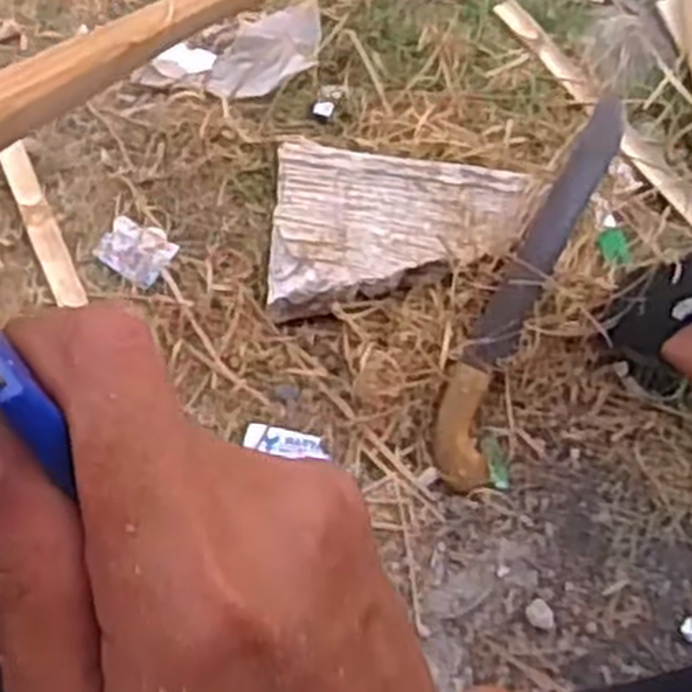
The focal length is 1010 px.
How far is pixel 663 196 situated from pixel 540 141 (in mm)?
112

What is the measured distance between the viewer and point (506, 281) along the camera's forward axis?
80.8 centimetres

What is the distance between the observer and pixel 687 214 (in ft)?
2.836

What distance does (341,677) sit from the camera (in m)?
0.168

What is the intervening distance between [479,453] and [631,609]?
15.9cm

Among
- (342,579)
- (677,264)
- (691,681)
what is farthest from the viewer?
(677,264)

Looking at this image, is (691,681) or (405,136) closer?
(691,681)

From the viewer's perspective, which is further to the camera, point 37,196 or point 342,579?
point 37,196

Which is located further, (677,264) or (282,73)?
(282,73)

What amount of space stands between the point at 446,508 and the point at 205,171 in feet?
1.135

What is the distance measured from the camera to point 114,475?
0.149m

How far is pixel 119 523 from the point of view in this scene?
0.490 feet

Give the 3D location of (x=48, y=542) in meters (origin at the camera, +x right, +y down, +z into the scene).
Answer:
(-0.046, 0.030, 0.158)

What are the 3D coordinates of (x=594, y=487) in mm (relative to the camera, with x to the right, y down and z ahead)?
(191, 108, 820)

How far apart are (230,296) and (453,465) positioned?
0.741 feet

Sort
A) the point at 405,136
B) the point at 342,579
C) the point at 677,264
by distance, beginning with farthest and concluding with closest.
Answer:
the point at 405,136 → the point at 677,264 → the point at 342,579

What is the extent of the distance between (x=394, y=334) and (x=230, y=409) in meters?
0.145

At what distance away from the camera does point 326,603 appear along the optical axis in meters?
0.165

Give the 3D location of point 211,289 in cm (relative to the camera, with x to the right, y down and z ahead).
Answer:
(-11.4, -4.8, 84.1)

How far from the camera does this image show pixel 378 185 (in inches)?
32.21

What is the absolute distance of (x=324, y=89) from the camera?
87.9 centimetres

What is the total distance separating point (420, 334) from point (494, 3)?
0.339m

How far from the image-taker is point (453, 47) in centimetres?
88.7
